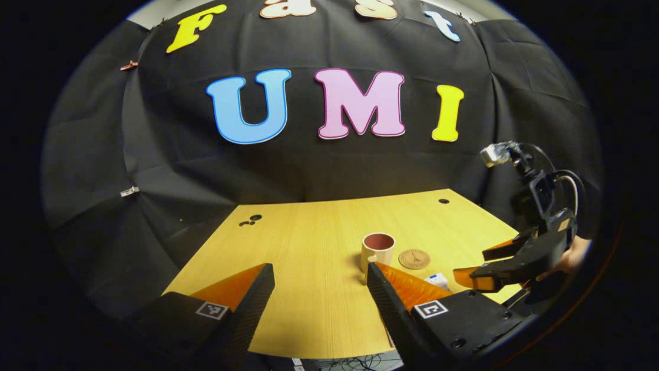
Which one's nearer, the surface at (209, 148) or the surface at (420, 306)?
the surface at (420, 306)

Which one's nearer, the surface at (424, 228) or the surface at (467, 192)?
the surface at (424, 228)

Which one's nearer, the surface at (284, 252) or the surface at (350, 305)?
the surface at (350, 305)

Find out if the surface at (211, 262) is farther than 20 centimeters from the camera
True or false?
true

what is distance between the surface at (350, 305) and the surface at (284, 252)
26 centimeters

